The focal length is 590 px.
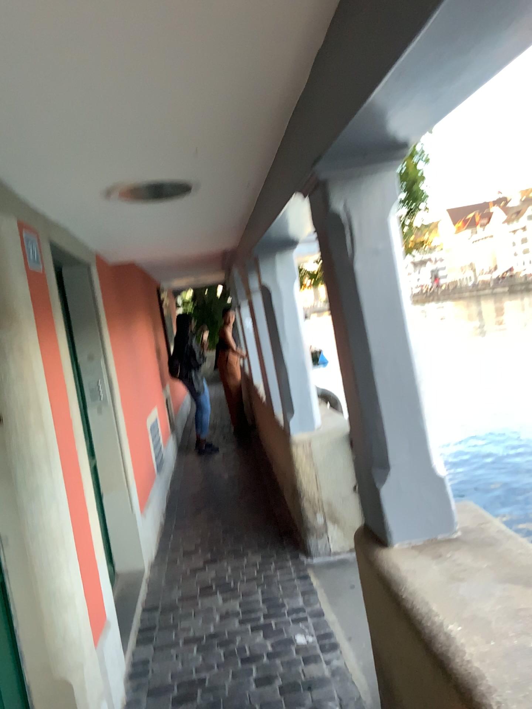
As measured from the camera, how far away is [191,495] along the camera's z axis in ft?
16.3

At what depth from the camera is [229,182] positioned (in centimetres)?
254

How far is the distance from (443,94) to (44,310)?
1.58 m

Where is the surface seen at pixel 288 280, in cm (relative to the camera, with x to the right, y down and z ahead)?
(14, -39, 345)

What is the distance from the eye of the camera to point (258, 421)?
15.0 ft

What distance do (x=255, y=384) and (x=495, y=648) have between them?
3.38m

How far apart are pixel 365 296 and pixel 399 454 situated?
0.47 meters

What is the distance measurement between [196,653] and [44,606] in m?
0.96

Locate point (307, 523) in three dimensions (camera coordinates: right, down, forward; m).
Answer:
(0.26, 1.08, 3.59)

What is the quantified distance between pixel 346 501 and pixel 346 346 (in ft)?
6.72

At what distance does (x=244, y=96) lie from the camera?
163 cm

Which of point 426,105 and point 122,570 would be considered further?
point 122,570

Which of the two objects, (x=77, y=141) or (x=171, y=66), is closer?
(x=171, y=66)

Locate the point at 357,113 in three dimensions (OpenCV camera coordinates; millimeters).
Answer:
(202, -509, 1283)

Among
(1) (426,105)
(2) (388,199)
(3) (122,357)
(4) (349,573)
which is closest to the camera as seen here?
(1) (426,105)

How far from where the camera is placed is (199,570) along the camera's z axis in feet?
11.6

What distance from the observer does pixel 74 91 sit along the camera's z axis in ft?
4.68

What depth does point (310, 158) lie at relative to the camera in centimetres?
166

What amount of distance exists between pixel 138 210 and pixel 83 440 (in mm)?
1117

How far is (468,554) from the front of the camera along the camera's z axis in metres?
1.58

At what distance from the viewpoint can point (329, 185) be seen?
68.9 inches

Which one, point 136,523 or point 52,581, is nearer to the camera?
point 52,581

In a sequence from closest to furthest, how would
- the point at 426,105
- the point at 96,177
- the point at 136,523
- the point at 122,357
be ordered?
the point at 426,105 → the point at 96,177 → the point at 136,523 → the point at 122,357
